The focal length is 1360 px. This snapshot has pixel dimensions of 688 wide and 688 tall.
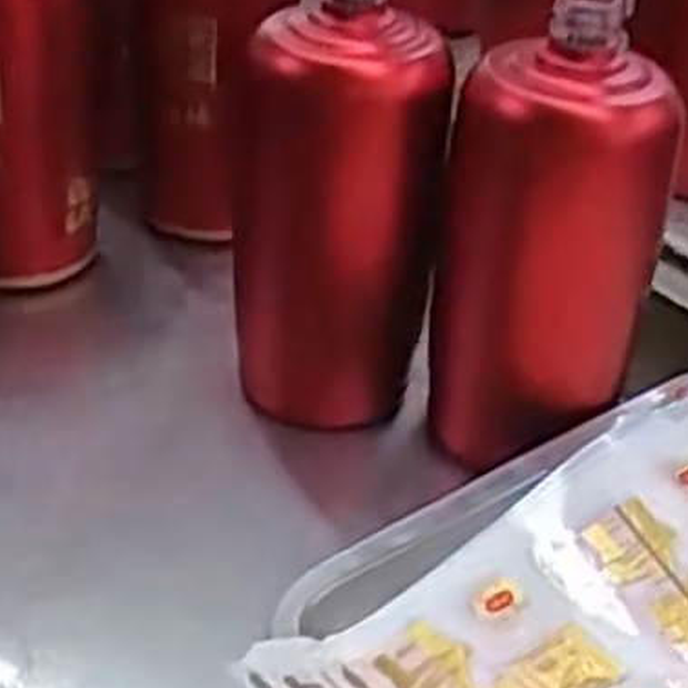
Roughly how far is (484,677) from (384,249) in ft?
0.59

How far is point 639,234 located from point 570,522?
0.378 ft

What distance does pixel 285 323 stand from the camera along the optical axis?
23.02 inches

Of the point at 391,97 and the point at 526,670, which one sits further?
the point at 391,97

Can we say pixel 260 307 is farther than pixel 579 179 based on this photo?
Yes

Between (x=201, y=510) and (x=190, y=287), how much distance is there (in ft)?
0.57

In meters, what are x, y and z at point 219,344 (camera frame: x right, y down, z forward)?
(-0.057, 0.000, 0.627)

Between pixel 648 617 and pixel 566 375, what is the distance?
10.9 centimetres

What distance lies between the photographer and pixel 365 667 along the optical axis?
17.89 inches

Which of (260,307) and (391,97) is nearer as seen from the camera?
(391,97)

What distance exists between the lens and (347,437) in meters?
0.59

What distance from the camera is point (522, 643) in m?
0.47

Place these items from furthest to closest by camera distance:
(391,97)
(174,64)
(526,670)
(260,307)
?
(174,64), (260,307), (391,97), (526,670)

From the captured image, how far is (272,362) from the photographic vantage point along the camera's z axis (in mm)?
582

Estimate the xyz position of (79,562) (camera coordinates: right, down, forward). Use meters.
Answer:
(-0.096, 0.080, 0.499)

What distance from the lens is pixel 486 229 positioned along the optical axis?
1.738ft

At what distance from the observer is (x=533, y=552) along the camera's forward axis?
49.8 centimetres

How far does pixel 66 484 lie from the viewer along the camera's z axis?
21.40 inches

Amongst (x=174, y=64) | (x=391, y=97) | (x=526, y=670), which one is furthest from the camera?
(x=174, y=64)

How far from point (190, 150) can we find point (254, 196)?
0.12 metres

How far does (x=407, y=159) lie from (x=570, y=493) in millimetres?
141

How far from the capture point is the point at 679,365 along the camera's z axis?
0.57 metres

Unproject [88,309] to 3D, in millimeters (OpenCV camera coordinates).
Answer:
(-127, -17, 673)
